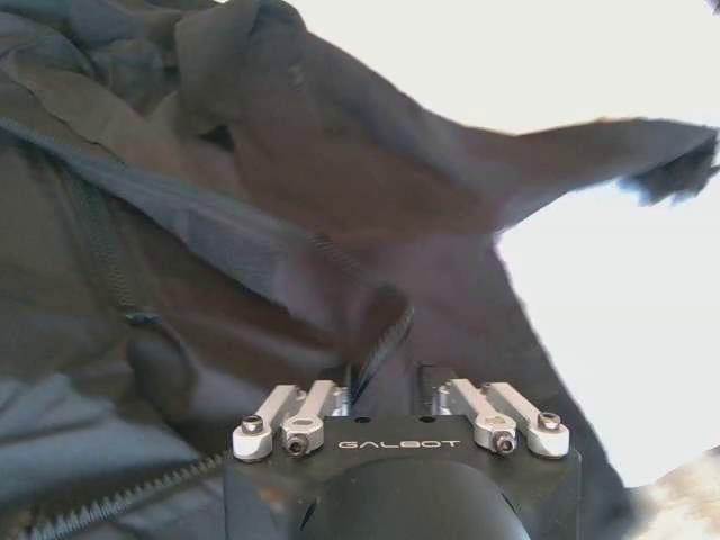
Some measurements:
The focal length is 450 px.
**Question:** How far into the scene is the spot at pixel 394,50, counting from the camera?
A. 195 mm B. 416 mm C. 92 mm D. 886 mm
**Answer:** B. 416 mm

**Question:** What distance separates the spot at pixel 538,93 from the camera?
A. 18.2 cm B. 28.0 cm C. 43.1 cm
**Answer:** C. 43.1 cm

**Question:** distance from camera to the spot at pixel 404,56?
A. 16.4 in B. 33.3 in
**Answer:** A. 16.4 in

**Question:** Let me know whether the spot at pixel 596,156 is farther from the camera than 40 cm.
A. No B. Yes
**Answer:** B. Yes

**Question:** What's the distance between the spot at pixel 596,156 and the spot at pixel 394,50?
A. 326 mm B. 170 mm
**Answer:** A. 326 mm

